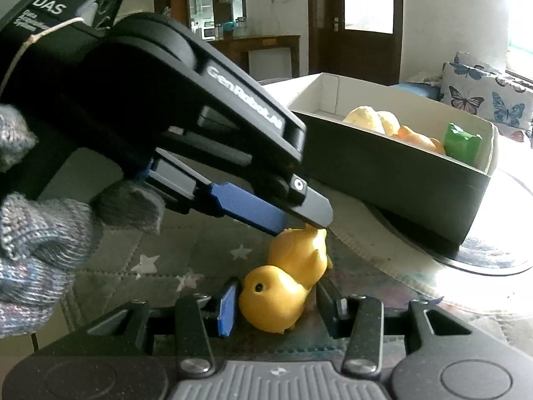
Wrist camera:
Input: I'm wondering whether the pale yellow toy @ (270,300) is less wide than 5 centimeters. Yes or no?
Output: Yes
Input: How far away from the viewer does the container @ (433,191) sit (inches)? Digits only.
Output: 8
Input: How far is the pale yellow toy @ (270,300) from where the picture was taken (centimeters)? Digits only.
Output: 12
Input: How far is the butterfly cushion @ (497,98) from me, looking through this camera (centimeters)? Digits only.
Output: 109
